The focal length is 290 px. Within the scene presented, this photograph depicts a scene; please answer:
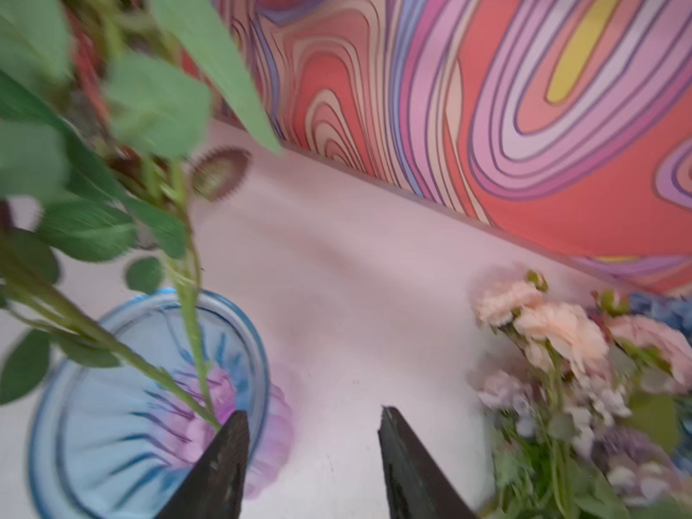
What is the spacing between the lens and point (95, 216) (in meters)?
0.108

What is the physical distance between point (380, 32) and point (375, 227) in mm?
252

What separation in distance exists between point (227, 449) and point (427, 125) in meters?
0.479

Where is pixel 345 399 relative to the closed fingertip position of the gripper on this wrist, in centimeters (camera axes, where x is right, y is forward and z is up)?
(0.9, 24.1, -10.0)

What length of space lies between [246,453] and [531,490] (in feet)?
1.002

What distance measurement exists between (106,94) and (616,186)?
54.1 centimetres

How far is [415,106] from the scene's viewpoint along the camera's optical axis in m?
0.449

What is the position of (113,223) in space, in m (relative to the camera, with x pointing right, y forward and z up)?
(-0.098, 0.112, 0.014)

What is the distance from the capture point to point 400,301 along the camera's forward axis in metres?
0.410

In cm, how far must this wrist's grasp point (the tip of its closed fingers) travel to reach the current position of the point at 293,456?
25.3

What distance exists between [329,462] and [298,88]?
523 mm

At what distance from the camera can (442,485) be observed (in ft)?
0.213

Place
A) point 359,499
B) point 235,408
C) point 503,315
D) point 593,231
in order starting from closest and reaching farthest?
1. point 235,408
2. point 359,499
3. point 503,315
4. point 593,231

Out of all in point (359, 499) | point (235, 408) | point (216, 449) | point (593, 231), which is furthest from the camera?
point (593, 231)

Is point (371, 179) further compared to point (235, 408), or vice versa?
point (371, 179)

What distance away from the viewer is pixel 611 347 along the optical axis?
0.313 metres

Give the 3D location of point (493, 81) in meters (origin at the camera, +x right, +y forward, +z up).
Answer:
(0.185, 0.392, 0.212)

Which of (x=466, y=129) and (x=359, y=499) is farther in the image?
(x=466, y=129)

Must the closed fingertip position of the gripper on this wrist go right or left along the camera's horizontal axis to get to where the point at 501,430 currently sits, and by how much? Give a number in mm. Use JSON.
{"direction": "right", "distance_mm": 168}

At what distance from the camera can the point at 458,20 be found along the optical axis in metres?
0.363

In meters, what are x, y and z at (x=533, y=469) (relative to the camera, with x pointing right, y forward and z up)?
(0.169, 0.286, -0.180)

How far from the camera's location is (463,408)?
0.350 meters

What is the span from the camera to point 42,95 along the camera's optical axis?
0.080 metres

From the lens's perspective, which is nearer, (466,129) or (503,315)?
(503,315)

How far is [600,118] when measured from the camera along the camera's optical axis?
1.238ft

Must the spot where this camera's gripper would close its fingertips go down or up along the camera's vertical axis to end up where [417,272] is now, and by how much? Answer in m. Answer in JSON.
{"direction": "up", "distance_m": 0.032}

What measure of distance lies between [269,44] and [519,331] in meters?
0.534
